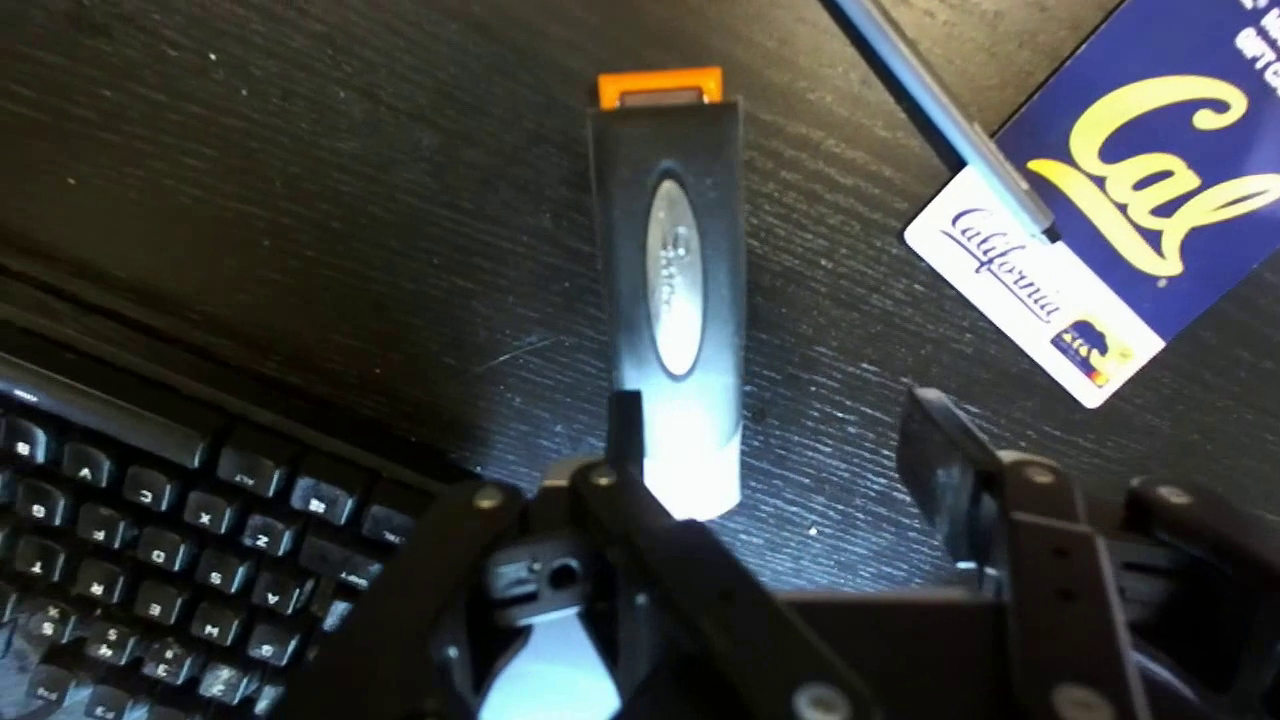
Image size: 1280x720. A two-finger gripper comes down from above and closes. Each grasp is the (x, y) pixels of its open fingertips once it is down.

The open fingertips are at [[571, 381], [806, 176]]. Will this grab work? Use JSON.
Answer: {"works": true}

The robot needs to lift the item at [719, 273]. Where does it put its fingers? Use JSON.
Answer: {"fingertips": [[572, 322], [781, 310]]}

